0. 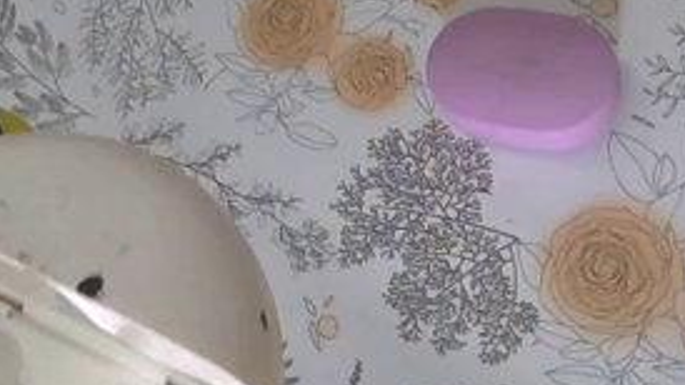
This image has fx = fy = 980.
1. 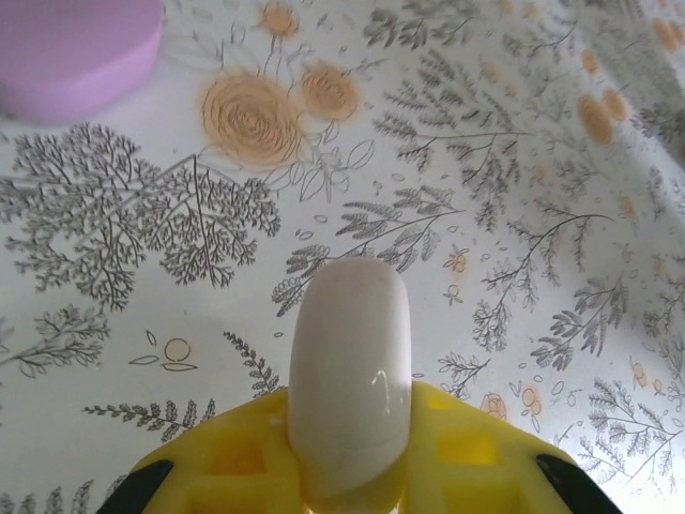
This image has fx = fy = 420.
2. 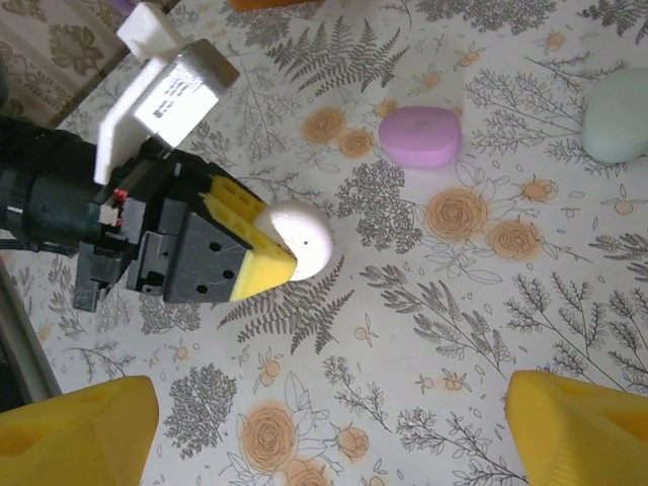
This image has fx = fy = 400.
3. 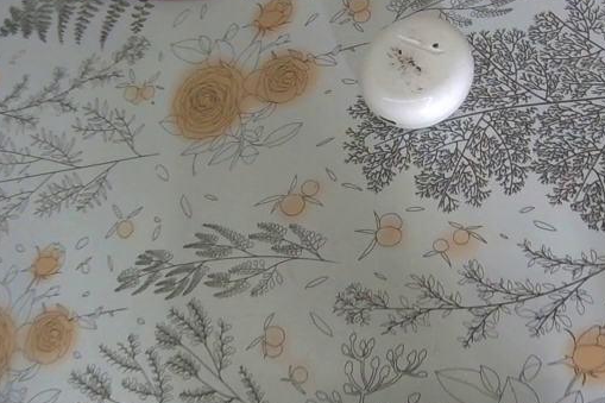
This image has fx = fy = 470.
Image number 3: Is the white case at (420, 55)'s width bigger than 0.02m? Yes.
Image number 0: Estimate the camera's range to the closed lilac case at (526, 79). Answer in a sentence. The closed lilac case at (526, 79) lies at roughly 0.298m from the camera.
